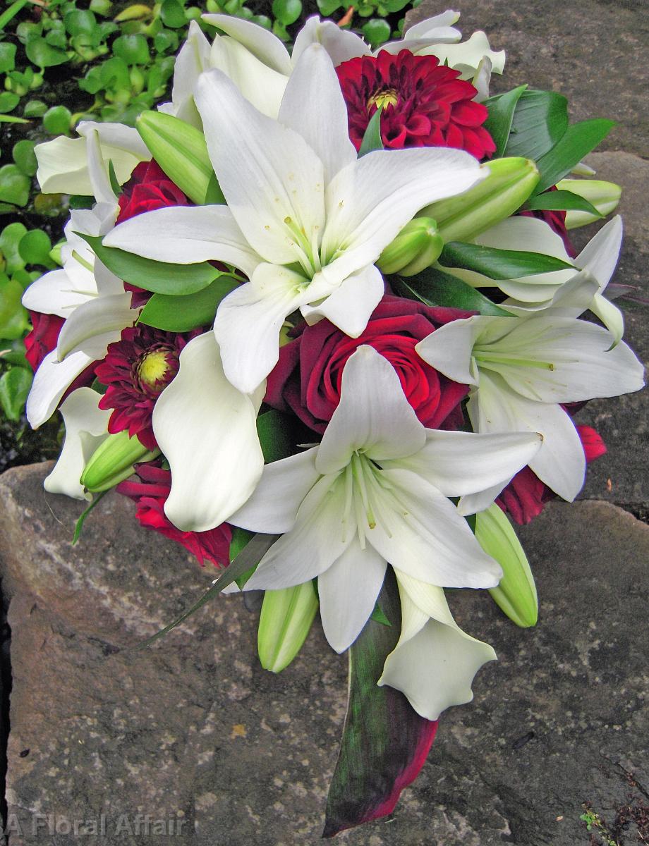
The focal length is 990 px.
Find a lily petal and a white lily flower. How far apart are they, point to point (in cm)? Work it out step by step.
Lily petal: pixel (207, 440), depth: about 41.9 cm
White lily flower: pixel (293, 214), depth: about 43.9 cm
Gap in the image plane: about 10.6 cm
Depth gap = 43.9 - 41.9 = 2.0 cm
Distance = sqrt(gap in the image plane^2 + depth gap^2) = sqrt(10.6^2 + 2.0^2) = 10.8 cm
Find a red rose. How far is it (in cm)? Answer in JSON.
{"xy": [386, 337], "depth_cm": 41.4}
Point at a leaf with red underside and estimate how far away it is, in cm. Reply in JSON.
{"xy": [376, 730], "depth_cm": 50.4}
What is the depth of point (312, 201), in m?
0.437
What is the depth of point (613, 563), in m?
0.633
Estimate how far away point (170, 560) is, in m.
0.662
